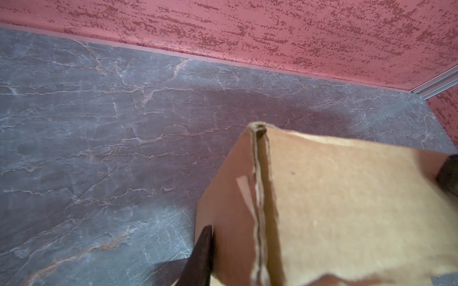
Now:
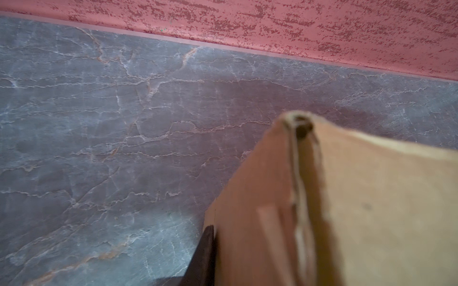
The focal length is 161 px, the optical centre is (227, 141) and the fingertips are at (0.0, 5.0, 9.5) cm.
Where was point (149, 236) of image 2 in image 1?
[147, 227]
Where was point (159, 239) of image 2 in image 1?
[156, 229]
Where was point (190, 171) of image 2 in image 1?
[182, 169]
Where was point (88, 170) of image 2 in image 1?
[88, 170]
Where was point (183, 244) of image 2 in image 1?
[177, 233]
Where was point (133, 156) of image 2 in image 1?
[130, 156]
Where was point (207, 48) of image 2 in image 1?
[195, 60]
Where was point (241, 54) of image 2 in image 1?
[226, 66]
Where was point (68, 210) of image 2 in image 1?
[70, 206]
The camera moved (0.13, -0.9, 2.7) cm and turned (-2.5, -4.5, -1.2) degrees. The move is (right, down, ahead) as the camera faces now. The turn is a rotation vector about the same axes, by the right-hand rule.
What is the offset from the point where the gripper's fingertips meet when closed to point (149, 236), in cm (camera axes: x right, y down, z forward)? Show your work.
In image 1: (147, 227)
Lens distortion: small
Corrected for the turn = (147, 227) rotated by (2.5, 4.5, 1.2) degrees = (162, 214)
Disparity in y = 214 − 236 = -22 px
Pixels from centre = 214 − 141 = 73 px
Depth = (focal length × move down − pixels from centre × move ahead) ÷ disparity = (161 × (-0.9) − 73 × 2.7) ÷ (-22) = (-144.9 − 197.1) ÷ (-22) = -342 ÷ (-22) = 15.5 cm
Right of the camera ≈ -7.5 cm
Down from the camera ≈ 8.6 cm
From the fingertips = (right, down, depth) − fingertips = (-7.5, 8.6, 15.5) − (0.0, 5.0, 9.5) = (-7.5, 3.6, 6.0) cm
Between the fingers? no
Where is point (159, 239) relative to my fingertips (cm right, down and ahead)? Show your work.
In image 1: (156, 229)
Lens distortion: small
Corrected for the turn = (156, 229) rotated by (2.5, 4.5, 1.2) degrees = (170, 216)
Disparity in y = 216 − 239 = -23 px
Pixels from centre = 216 − 141 = 75 px
Depth = (focal length × move down − pixels from centre × move ahead) ÷ disparity = (161 × (-0.9) − 75 × 2.7) ÷ (-23) = (-144.9 − 202.5) ÷ (-23) = -347.4 ÷ (-23) = 15.1 cm
Right of the camera ≈ -6.4 cm
Down from the camera ≈ 8.6 cm
From the fingertips = (right, down, depth) − fingertips = (-6.4, 8.6, 15.1) − (0.0, 5.0, 9.5) = (-6.4, 3.6, 5.6) cm
Between the fingers? no
